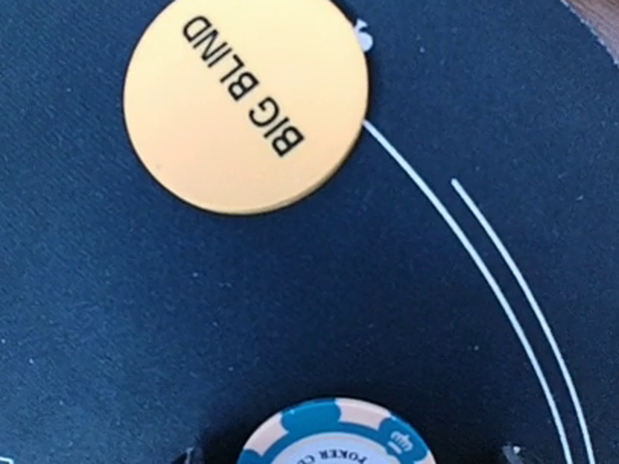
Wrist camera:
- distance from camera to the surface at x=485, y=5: 9.7 centimeters.
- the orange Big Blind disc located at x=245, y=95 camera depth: 9.6 centimeters.
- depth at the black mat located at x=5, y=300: 10.1 centimeters.
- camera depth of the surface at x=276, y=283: 9.8 centimeters.
